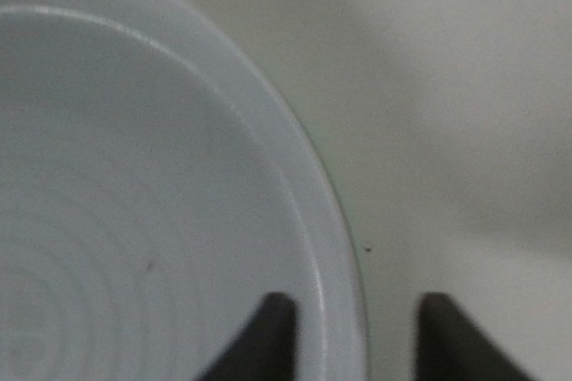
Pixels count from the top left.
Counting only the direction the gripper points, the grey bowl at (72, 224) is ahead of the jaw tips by 70 millimetres.
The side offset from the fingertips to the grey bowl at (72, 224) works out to 77 millimetres left.
